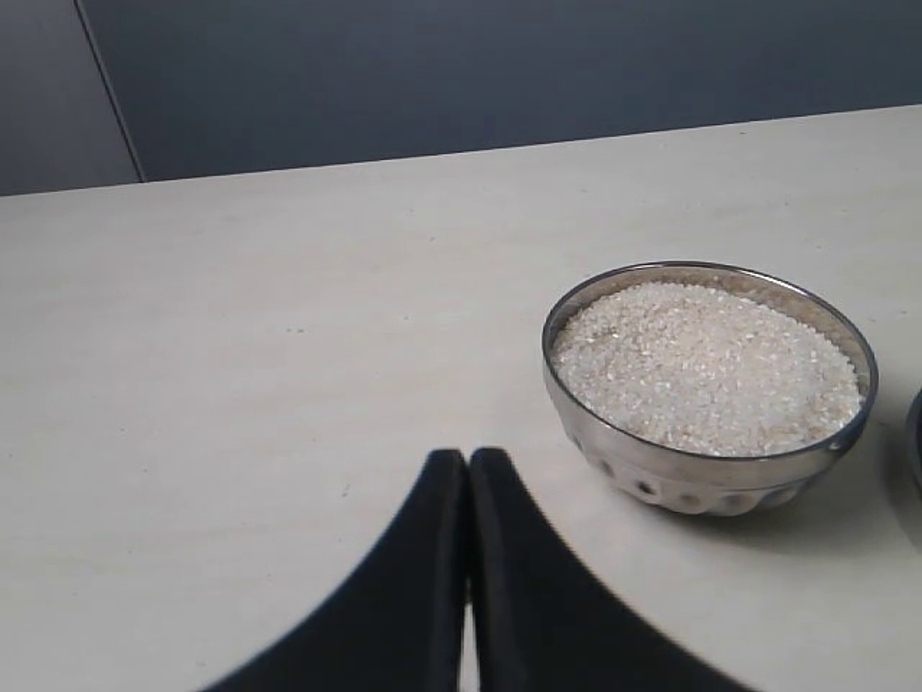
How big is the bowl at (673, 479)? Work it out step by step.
True span ≈ 12.9 cm
Edge pixels: (544, 382), (875, 395)
Span in pixels = √((875 − 544)² + (395 − 382)²) = 331 px
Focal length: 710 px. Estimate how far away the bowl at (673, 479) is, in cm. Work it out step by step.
Depth = focal length × true span / span in pixels = 710 × 12.9 / 331 = 27.7 cm
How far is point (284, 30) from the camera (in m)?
0.84
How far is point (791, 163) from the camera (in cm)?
60.9
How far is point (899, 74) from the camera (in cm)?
91.2
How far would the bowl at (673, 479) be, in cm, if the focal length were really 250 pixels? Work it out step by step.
Depth = focal length × true span / span in pixels = 250 × 12.9 / 331 = 9.7 cm
